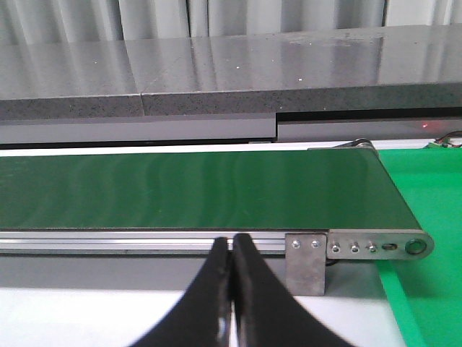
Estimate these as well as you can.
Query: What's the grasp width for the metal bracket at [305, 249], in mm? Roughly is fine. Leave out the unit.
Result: 33
